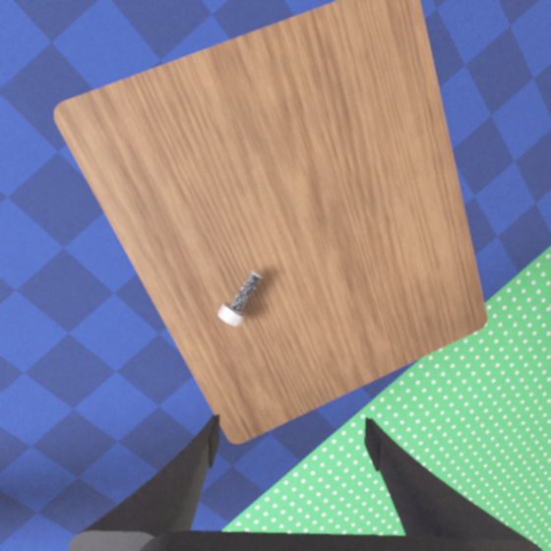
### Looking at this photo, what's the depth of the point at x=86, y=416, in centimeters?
28.5 centimeters

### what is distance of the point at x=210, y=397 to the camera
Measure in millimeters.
302 millimeters

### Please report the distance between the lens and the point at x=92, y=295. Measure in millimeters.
263 millimeters

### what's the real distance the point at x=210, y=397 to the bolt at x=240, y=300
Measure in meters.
0.109 meters

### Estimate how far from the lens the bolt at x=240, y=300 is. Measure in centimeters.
26.8 centimeters

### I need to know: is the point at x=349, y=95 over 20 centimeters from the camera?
yes

